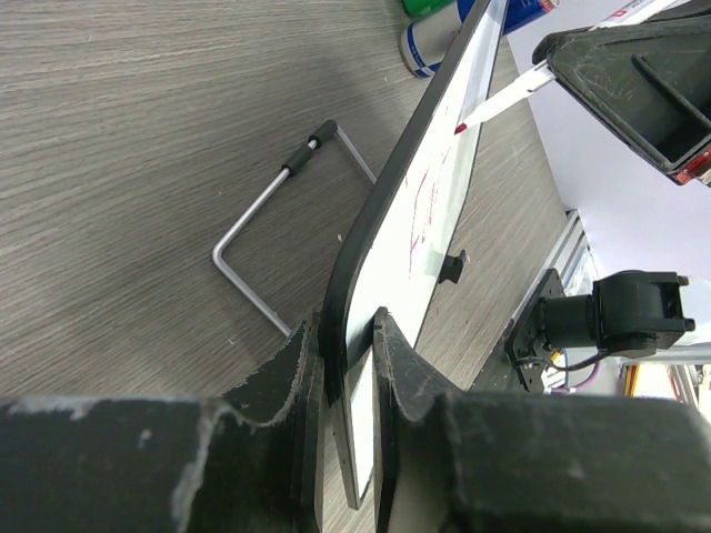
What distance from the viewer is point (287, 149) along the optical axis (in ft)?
0.971

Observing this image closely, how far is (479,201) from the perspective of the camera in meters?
0.493

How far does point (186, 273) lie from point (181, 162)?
62 mm

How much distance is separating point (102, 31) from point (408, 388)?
241mm

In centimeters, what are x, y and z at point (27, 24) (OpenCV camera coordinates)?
(-14.9, -11.0, 19.5)

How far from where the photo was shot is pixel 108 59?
0.218 meters

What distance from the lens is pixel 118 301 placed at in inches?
7.97

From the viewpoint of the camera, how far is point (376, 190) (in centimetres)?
12.2

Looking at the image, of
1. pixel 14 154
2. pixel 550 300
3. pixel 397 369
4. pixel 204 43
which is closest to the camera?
pixel 397 369

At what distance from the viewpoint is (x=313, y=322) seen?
130 mm

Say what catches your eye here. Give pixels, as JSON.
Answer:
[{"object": "bent wire stand", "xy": [300, 158]}]

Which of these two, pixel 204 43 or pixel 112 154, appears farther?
pixel 204 43

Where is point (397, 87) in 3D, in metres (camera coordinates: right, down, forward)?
(0.038, -0.171, 0.409)

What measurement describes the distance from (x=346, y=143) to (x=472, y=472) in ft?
1.072

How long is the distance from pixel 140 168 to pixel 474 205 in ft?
1.175

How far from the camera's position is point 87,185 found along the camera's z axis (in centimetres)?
20.1

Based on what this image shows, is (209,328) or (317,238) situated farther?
(317,238)

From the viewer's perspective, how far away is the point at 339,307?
11.0cm
